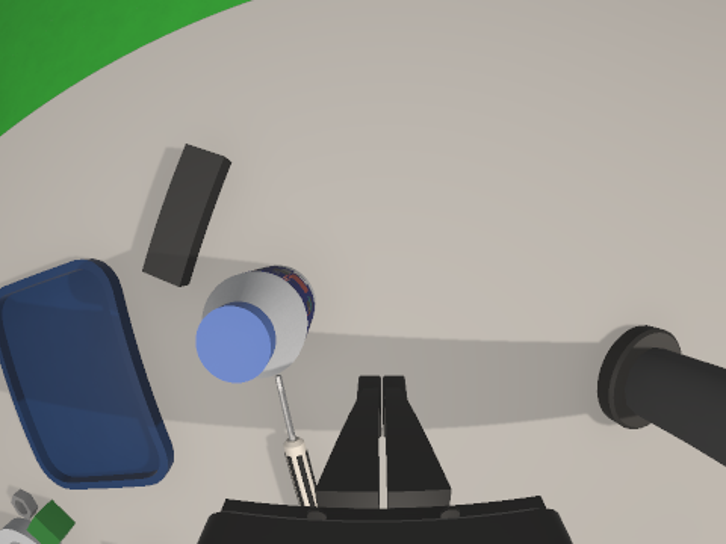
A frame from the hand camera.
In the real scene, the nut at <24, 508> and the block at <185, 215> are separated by 355 mm, point to point.
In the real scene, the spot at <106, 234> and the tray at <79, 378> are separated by 115 mm, point to point.
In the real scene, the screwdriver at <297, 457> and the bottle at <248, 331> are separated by 153 mm, point to point.
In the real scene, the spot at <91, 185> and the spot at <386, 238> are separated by 225 mm, point to point.
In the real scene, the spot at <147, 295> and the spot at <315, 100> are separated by 180 mm, point to point.
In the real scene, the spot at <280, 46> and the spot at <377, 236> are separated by 155 mm, point to point.
